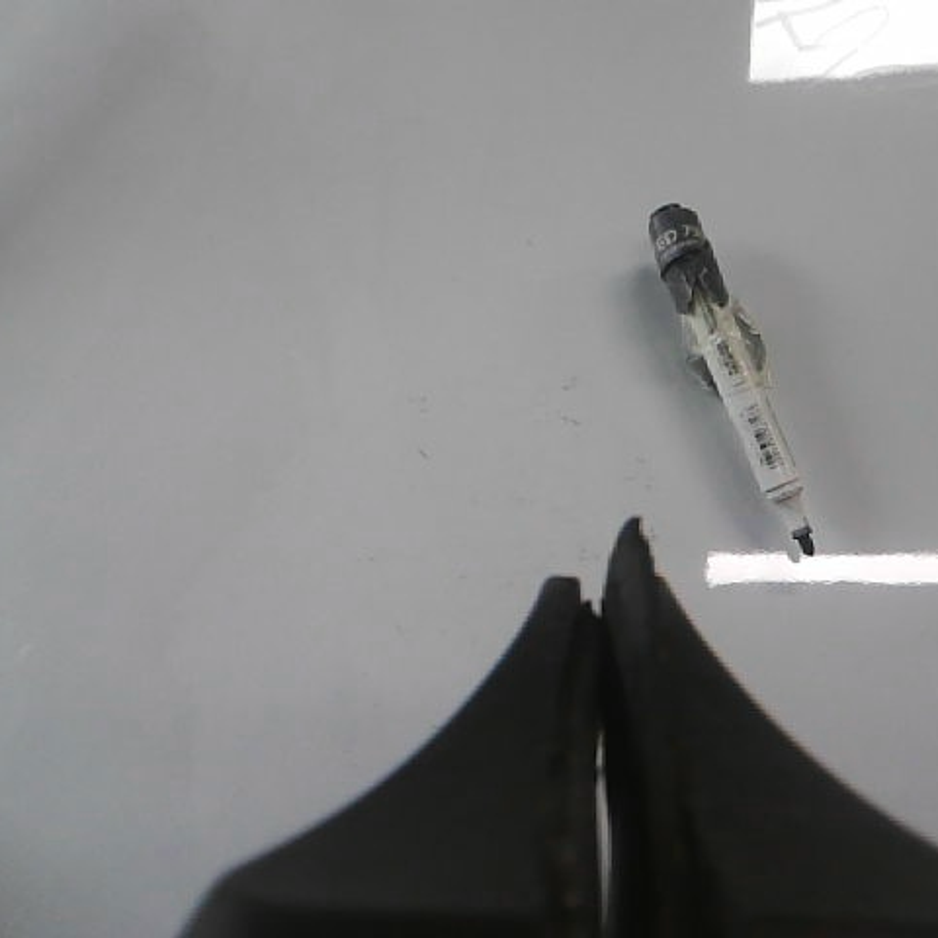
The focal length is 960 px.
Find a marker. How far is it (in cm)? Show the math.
Location: (722, 341)
Edges: (653, 214), (802, 498)
Size in the image = sqrt((802 - 653)^2 + (498 - 214)^2) = 321 px
Real size: about 11.5 cm
Distance from the camera = focal length * real size / size in the image = 960 * 11.5 / 321 = 34.4 cm
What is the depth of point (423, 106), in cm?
39.9
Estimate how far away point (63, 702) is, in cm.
34.7
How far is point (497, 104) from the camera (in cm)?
39.7
